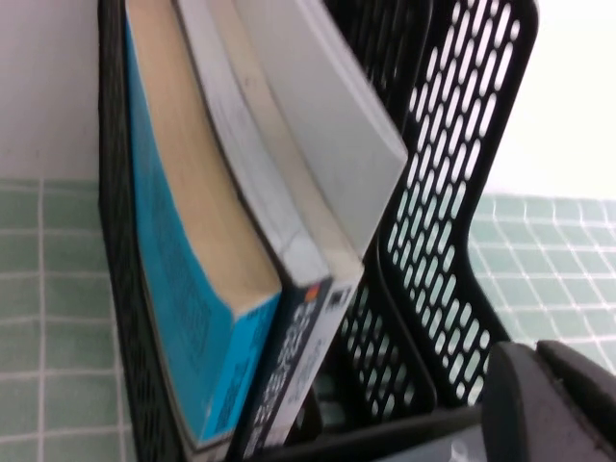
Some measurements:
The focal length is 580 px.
| distance point column 180, row 261 to the light-blue-spined book located at column 207, row 356 (millimetres) | 37 |
| dist point column 259, row 225 to point column 504, row 60 (millimetres) | 284 |
| nearer item, point column 513, row 211 vs the light-blue-spined book located at column 207, row 356 | light-blue-spined book located at column 207, row 356 |
| distance camera to point column 293, row 82 (millimetres) | 239 |
| point column 67, row 147 distance from viewpoint (millimetres) | 488 |
